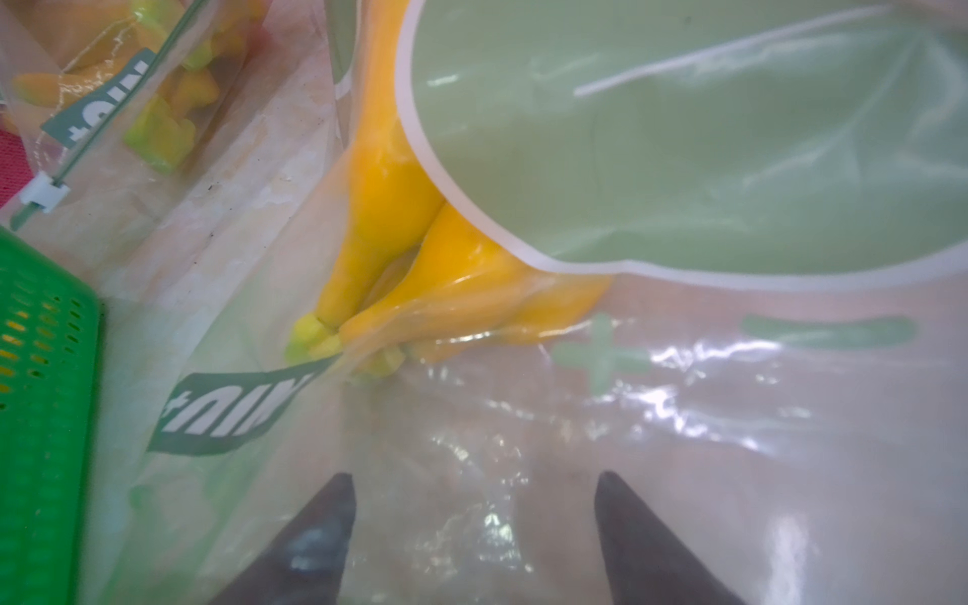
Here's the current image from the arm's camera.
Question: What's the depth to the green zip strip located at (153, 68) in cm?
Answer: 17.7

Question: How far is the green zip strip located at (153, 68) displaced sideways from the gripper fingers in cm? Count left as positive.
Answer: +17.1

